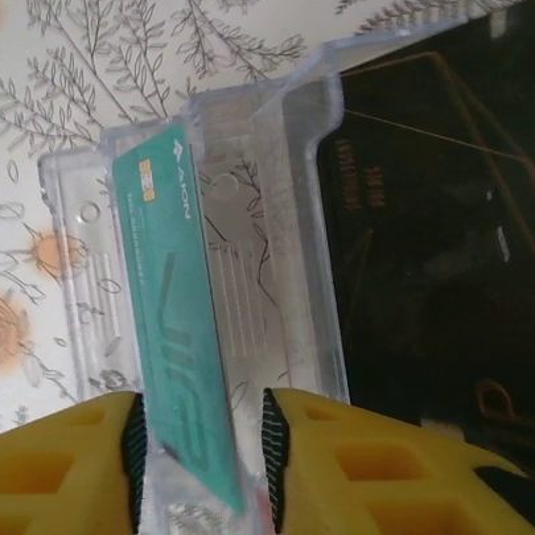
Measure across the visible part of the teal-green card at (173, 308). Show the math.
Physical span ~ 8.9 cm
Endpoints: (148, 137), (198, 478)
Span in pixels = sqrt((198 - 148)**2 + (478 - 137)**2) = 345 px
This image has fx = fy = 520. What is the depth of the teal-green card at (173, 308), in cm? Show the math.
Distance = focal length * physical span / span in pixels = 520 * 8.9 / 345 = 13.4 cm
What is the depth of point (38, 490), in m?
0.07
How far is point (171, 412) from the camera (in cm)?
14.3
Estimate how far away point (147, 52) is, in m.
0.19
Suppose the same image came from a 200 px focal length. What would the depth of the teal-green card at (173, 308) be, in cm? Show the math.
Distance = focal length * physical span / span in pixels = 200 * 8.9 / 345 = 5.2 cm
